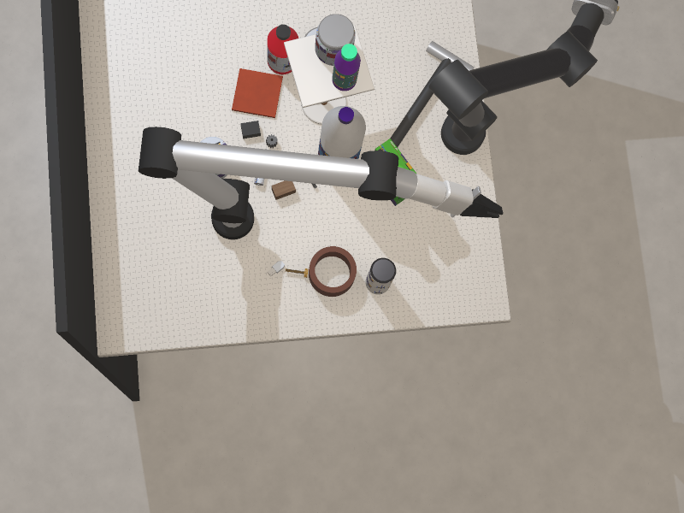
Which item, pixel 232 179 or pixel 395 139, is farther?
pixel 395 139

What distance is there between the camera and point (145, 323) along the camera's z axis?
8.556 ft

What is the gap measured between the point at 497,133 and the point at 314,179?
152.3 centimetres

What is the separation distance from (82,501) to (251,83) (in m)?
1.328

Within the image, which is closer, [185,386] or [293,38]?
[293,38]

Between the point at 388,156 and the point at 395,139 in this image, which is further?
the point at 395,139

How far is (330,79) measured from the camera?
2.500 metres

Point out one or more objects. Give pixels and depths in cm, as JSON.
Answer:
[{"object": "bottle", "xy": [346, 67], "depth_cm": 238.3}]

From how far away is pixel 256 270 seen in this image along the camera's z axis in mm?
2645

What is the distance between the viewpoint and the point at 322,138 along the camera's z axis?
2504 millimetres

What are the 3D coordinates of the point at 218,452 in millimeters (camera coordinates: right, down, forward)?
(-339, 539, 3422)

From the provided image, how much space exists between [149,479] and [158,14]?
1317 millimetres

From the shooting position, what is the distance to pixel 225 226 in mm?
2626

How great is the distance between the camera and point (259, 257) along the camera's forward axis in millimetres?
2652

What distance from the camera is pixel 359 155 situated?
262.2 cm

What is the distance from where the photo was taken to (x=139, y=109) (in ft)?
8.874

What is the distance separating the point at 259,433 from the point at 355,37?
138.0 centimetres

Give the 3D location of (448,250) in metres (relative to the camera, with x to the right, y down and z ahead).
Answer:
(0.229, -0.012, 2.679)
